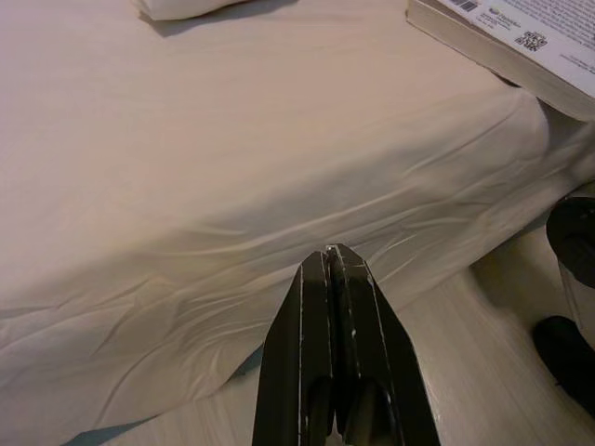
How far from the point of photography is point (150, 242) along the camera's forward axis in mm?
208

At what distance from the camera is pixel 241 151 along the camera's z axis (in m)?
0.227

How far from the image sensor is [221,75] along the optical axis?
25.3 centimetres

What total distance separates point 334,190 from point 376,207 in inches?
1.37

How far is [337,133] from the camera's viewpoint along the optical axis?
0.754 ft

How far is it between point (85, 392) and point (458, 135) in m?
0.315

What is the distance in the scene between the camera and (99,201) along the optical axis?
0.709 feet

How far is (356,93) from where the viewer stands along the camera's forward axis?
0.241m

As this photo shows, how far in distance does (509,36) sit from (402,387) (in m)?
0.262

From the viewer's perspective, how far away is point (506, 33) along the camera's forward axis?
24.7 cm

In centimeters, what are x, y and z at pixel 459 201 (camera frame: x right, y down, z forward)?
(11.2, -1.5, 27.2)

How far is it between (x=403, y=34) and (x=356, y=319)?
0.246 metres

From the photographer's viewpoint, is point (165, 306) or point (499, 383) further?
point (499, 383)

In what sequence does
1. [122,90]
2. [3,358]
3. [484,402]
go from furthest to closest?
[484,402] → [122,90] → [3,358]

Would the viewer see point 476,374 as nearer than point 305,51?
No

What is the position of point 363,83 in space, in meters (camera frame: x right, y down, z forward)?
(0.039, -0.089, 0.244)

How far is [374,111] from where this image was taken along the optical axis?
0.770ft
